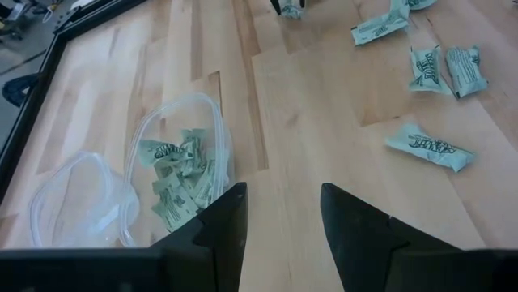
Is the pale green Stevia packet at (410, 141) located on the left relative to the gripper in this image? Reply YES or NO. NO
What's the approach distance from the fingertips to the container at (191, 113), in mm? About 215 mm along the axis.
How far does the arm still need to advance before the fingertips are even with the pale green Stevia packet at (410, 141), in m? Around 0.095 m to go.
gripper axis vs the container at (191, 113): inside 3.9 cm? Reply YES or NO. NO
